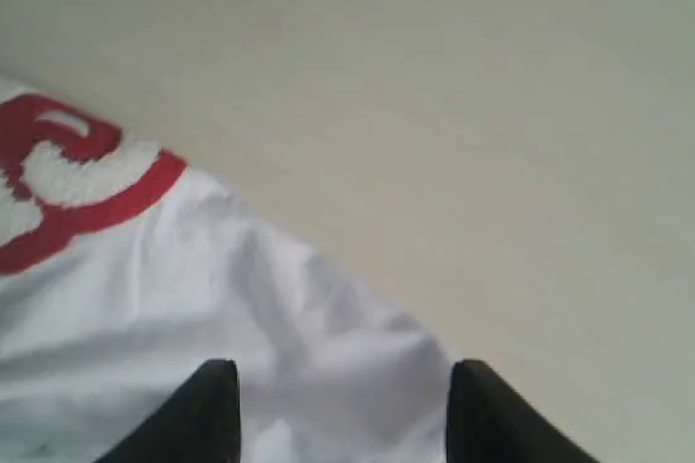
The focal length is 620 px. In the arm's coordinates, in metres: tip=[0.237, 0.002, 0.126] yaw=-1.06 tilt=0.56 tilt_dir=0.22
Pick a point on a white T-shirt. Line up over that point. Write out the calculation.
White T-shirt: at (320, 372)
Going straight down, the gripper lands at: (278, 370)
Offset right in the picture ~ 0.018 m
Offset up in the picture ~ -0.001 m
Picture right, in the arm's axes = (cos(yaw), sin(yaw)) = (cos(-1.06), sin(-1.06)) = (0.489, -0.872)
Picture up, in the arm's axes = (-sin(yaw), cos(yaw)) = (0.872, 0.489)
Move = offset right * picture right + offset up * picture up = 0.018 * (0.489, -0.872) + (-0.001) * (0.872, 0.489) = (0.008, -0.016) m
Goal = tip + move = (0.237, 0.002) + (0.008, -0.016) = (0.245, -0.014) m
Distance to move = sqrt(0.008**2 + (-0.016)**2) = 0.018 m
Lined up already (within 0.02 m)? 0.018 < 0.02, so yes
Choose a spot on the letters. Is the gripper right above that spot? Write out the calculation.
Letters: at (27, 180)
Going straight down, the gripper lands at: (278, 370)
Offset right in the picture ~ -0.100 m
Offset up in the picture ~ 0.073 m
Picture right, in the arm's axes = (cos(yaw), sin(yaw)) = (cos(-1.06), sin(-1.06)) = (0.489, -0.872)
Picture up, in the arm's axes = (-sin(yaw), cos(yaw)) = (0.872, 0.489)
Move = offset right * picture right + offset up * picture up = -0.100 * (0.489, -0.872) + 0.073 * (0.872, 0.489) = (0.015, 0.123) m
Goal = tip + move = (0.237, 0.002) + (0.015, 0.123) = (0.252, 0.125) m
Distance to move = sqrt(0.015**2 + 0.123**2) = 0.124 m
Lined up (within 0.02 m)? 0.124 >= 0.02, so no
